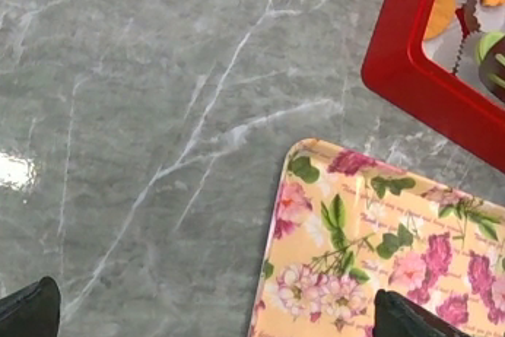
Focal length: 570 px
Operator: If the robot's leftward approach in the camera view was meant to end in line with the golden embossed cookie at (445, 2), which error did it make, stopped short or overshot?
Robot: Overshot
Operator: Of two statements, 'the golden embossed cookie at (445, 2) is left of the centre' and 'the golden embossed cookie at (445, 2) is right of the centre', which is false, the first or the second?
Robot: The first
